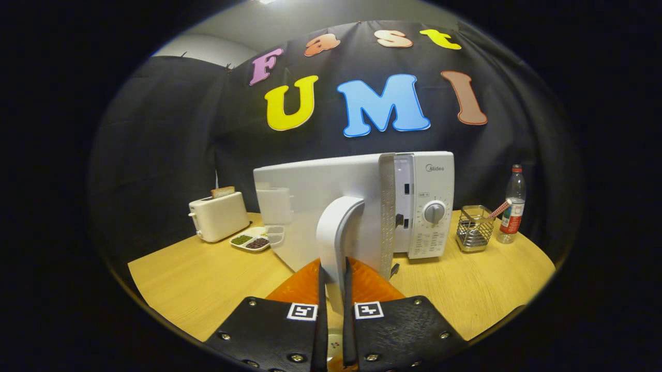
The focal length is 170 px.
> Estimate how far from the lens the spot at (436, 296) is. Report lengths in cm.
18
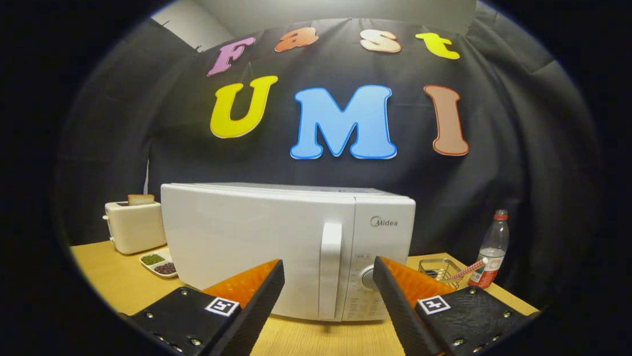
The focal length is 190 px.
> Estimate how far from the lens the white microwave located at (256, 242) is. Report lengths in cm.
21
